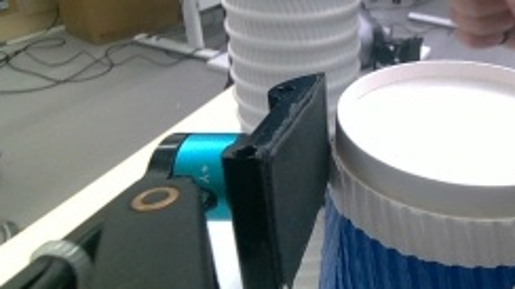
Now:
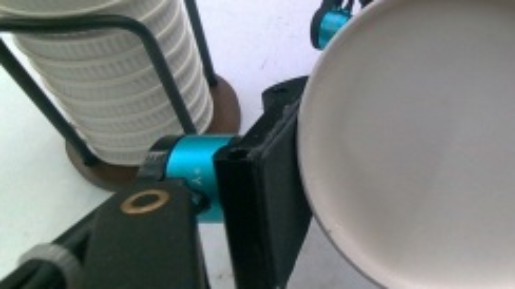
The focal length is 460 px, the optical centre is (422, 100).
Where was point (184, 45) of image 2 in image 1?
hidden
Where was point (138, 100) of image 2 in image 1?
[320, 260]
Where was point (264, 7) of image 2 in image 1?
hidden
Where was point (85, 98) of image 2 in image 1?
hidden
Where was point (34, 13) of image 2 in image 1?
hidden
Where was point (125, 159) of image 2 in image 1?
out of view
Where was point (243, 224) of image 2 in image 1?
on the gripper
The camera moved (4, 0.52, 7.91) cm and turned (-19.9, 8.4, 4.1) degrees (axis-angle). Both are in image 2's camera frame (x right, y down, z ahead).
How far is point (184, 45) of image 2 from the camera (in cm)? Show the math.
In image 1: hidden, so can't triangulate
Depth by eye ≈ 26.7 cm
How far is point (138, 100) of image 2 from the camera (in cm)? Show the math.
In image 1: (320, 260)
Lens distortion: small
Without the rotation = (320, 260) rotated by (19.9, -8.4, -4.1) degrees = (260, 106)
Parallax in x = 260 - 138 = 122 px
Pixels from centre = 260 - 422 = -162 px
Depth = (focal length × move right - pixels from centre × move ahead) / parallax = (460 × 4 - (-162) × 7.91) / 122 = (1840 - (-1281.42)) / 122 = 3121.42 / 122 = 25.6 cm
